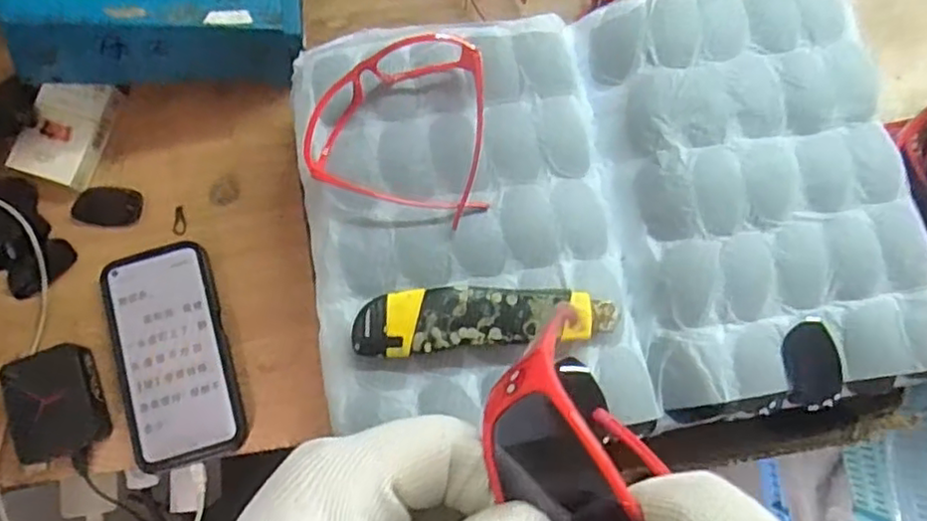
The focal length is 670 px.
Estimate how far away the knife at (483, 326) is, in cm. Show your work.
Edge pixels: (351, 334), (616, 308)
Real span across the view ≈ 16.3 cm
Apparent span = √((616 - 351)² + (334 - 308)²) = 266 px
Distance = focal length · real span / apparent span = 670 · 16.3 / 266 = 41.1 cm
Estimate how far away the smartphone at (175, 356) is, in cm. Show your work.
Edge pixels: (144, 251), (194, 463)
Real span across the view ≈ 16.7 cm
Apparent span = √((194 - 144)² + (463 - 251)²) = 218 px
Distance = focal length · real span / apparent span = 670 · 16.7 / 218 = 51.3 cm
